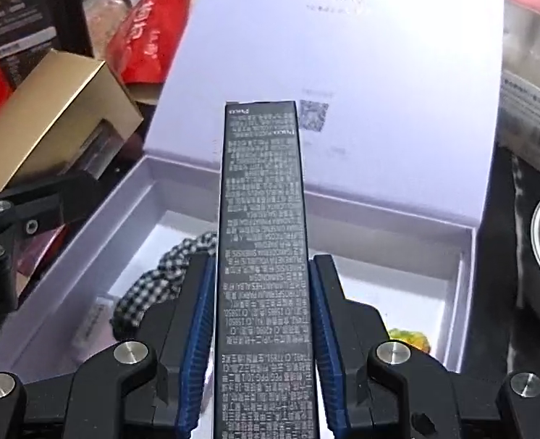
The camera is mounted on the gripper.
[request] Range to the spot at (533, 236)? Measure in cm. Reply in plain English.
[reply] The spot at (533, 236) appears at a camera distance of 22.3 cm.
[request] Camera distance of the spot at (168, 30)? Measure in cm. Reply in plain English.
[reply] The distance between the lens and the spot at (168, 30) is 31.3 cm.
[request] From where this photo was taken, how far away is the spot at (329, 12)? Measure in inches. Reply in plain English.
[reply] From the lens, the spot at (329, 12) is about 10.6 in away.
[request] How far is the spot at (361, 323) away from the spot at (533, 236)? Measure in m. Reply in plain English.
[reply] The segment joining the spot at (361, 323) and the spot at (533, 236) has a length of 0.183 m.
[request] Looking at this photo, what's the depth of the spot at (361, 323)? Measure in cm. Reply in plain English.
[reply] Relative to the camera, the spot at (361, 323) sits at a depth of 9.5 cm.
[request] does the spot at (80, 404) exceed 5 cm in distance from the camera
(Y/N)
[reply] Y
